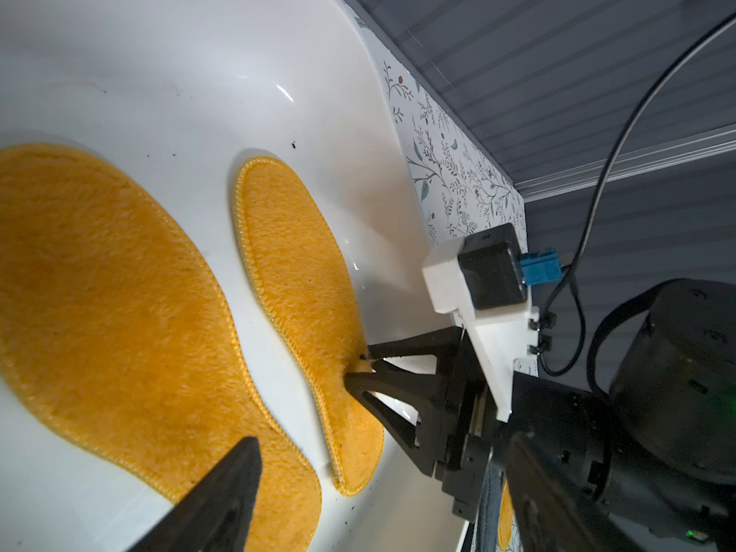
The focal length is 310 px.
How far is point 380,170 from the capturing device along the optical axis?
21.9 centimetres

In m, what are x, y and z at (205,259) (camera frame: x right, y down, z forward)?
(-0.086, -0.008, 0.169)

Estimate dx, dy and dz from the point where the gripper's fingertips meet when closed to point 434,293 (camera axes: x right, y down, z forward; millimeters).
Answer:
(28, -42, 55)

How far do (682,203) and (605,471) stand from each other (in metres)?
0.712

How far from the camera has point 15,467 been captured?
12.1 cm

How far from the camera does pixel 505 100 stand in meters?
0.495

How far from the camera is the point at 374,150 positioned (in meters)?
0.215

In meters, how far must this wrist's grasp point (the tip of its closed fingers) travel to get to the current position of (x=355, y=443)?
0.149

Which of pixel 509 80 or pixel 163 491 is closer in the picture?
pixel 163 491

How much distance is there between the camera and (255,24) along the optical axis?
170mm

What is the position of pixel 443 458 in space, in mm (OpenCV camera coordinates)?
(44, 98, 176)

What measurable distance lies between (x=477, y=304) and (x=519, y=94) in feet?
1.568

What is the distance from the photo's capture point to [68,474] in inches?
5.13

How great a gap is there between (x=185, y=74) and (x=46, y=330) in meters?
0.134

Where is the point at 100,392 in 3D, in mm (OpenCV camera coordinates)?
(-109, 44, 132)

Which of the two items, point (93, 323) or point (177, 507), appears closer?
point (177, 507)

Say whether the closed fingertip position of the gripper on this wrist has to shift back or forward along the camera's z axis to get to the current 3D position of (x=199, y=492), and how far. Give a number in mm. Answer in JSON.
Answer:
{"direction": "back", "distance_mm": 23}

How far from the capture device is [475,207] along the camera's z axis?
1.666 feet

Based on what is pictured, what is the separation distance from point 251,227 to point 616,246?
770mm

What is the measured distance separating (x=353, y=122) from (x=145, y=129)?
0.119m

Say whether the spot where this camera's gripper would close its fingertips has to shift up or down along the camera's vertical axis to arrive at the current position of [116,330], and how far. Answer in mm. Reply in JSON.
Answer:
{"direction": "up", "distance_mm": 29}

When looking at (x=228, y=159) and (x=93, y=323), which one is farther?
(x=228, y=159)

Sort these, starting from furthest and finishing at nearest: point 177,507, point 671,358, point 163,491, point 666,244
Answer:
point 666,244 → point 163,491 → point 671,358 → point 177,507

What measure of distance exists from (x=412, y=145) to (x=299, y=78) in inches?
7.41

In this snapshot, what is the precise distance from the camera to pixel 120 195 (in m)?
0.143

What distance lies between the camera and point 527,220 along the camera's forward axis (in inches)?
30.78

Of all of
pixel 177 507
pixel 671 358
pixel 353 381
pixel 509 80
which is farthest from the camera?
pixel 509 80
